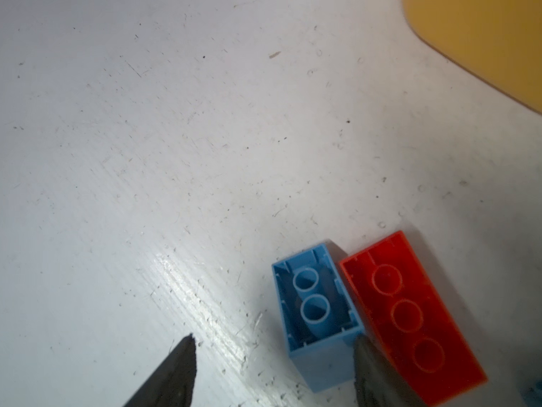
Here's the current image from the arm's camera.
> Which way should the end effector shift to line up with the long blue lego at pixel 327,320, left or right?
right
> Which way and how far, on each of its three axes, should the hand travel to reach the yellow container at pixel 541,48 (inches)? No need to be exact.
5in right, 4in up, 3in forward
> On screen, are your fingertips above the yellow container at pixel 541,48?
no
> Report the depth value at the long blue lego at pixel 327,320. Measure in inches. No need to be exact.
4in
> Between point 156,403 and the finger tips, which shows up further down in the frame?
point 156,403
